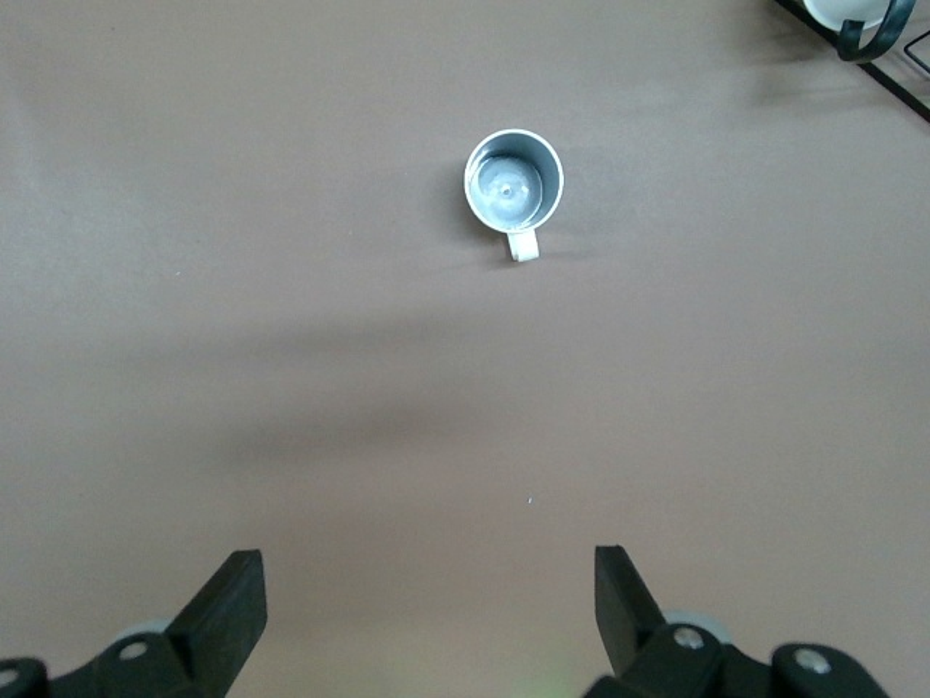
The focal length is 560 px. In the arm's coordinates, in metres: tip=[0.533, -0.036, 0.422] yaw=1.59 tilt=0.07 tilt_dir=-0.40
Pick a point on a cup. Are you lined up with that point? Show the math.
Cup: at (515, 181)
Spot straight below the gripper: (465, 336)
Offset right in the image ≈ 0.050 m
Offset up in the image ≈ 0.153 m
Image right, in the arm's axes = (cos(yaw), sin(yaw)) = (cos(1.59), sin(1.59)) = (-0.019, 1.000)
Image up, in the arm's axes = (-sin(yaw), cos(yaw)) = (-1.000, -0.019)
Move = offset right × image right + offset up × image up = 0.050 × (-0.019, 1.000) + 0.153 × (-1.000, -0.019) = (-0.154, 0.047) m
New position = tip + move = (0.533, -0.036) + (-0.154, 0.047) = (0.379, 0.011) m
Length of the move = √((-0.154)² + 0.047²) = 0.161 m
Lined up (within 0.02 m)? 0.161 ≥ 0.02, so no
